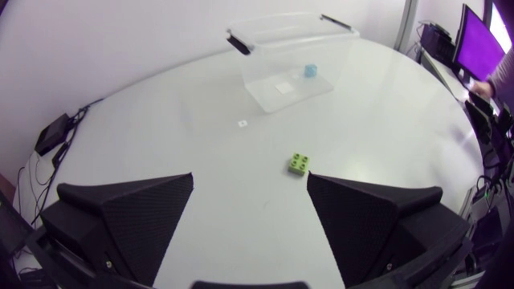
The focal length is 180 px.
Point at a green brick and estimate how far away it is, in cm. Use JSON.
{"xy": [299, 163], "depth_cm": 31.8}
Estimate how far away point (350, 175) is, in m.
0.30
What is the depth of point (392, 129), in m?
0.37
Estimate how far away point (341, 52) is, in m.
0.38
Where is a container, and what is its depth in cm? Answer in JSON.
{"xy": [291, 59], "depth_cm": 32.9}
